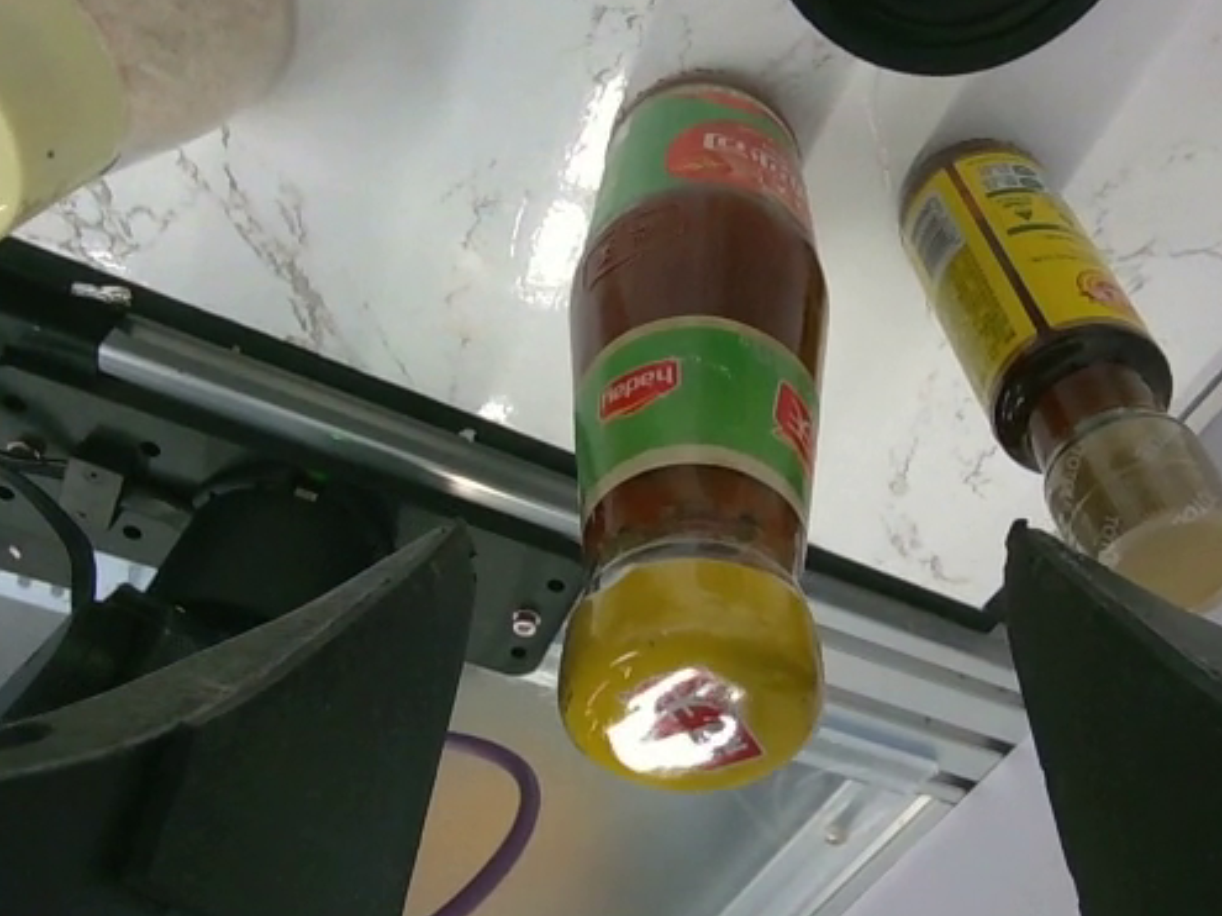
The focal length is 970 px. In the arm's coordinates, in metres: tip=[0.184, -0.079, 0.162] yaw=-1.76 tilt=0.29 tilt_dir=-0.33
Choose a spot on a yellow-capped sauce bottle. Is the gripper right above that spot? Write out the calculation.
Yellow-capped sauce bottle: at (689, 660)
Going straight down, the gripper lands at: (736, 551)
Error right in the image: about -0.007 m
Error up in the image: about 0.013 m (measured in the arm's xy plane; from this camera angle, the point appears below the landing spot)
Image right, in the arm's axes = (cos(yaw), sin(yaw)) = (cos(-1.76), sin(-1.76)) = (-0.188, -0.982)
Image up, in the arm's axes = (-sin(yaw), cos(yaw)) = (0.982, -0.188)
Move = error right * image right + error up * image up = -0.007 * (-0.188, -0.982) + 0.013 * (0.982, -0.188) = (0.014, 0.004) m
New position = tip + move = (0.184, -0.079) + (0.014, 0.004) = (0.198, -0.075) m
Length of the move = sqrt(0.014^2 + 0.004^2) = 0.015 m
Lined up (within 0.02 m)? 0.015 < 0.02, so yes
